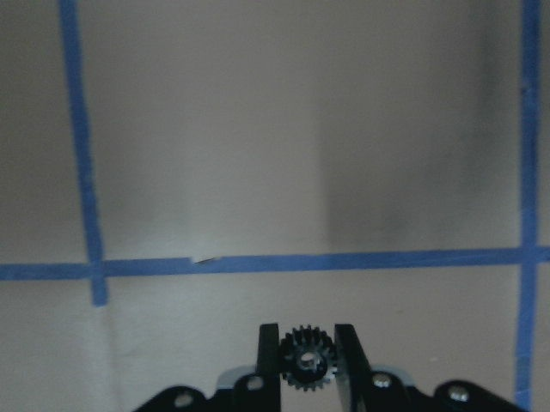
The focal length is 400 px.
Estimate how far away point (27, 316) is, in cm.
23.4
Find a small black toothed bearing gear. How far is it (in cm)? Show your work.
Location: (308, 349)
Edge pixels: (305, 328), (312, 390)
Span in the image = √((312 - 305)² + (390 - 328)²) = 62 px
Real span ≈ 2.0 cm
Distance from the camera = focal length × real span / span in the image = 400 × 2.0 / 62 = 12.9 cm
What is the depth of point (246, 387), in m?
0.11
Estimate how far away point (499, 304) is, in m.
0.23
